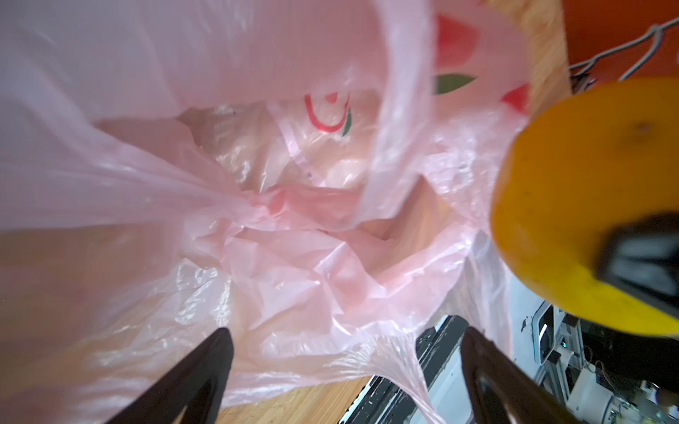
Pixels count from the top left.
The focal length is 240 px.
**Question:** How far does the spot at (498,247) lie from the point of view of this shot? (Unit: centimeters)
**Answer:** In camera coordinates, the spot at (498,247) has a depth of 9.4 centimeters.

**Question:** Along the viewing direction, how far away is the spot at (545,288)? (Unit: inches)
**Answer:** The spot at (545,288) has a depth from the camera of 3.3 inches.

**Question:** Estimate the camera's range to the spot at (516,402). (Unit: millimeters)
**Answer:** From the viewpoint of this photo, the spot at (516,402) is 67 millimeters away.

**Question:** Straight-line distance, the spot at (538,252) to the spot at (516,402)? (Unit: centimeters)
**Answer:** distance from the spot at (538,252) to the spot at (516,402) is roughly 4.2 centimeters

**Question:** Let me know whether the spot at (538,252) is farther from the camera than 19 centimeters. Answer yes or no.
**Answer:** no

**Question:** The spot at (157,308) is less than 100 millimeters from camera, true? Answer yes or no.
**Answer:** no

